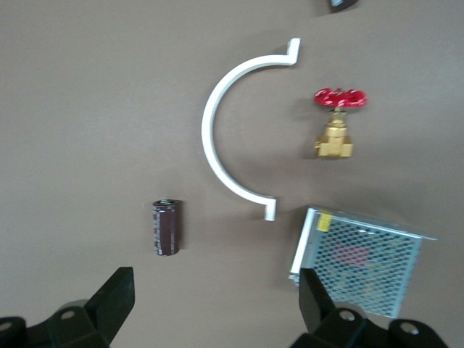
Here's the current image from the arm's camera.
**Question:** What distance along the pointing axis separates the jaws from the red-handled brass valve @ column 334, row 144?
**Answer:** About 14.6 cm

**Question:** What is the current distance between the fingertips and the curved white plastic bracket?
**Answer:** About 23.5 cm

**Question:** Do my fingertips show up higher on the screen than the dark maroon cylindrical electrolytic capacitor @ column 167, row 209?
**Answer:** No

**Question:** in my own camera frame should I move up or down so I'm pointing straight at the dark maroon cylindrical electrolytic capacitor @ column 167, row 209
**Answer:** Up

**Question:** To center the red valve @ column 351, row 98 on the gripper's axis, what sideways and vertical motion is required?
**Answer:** 12.7 cm right; 13.0 cm up

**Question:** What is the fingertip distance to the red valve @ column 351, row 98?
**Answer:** About 22.0 cm

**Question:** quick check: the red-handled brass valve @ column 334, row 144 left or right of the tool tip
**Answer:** Right

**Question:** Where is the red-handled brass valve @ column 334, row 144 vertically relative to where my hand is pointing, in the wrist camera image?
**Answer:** 8.5 cm up

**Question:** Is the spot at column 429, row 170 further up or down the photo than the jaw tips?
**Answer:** Up

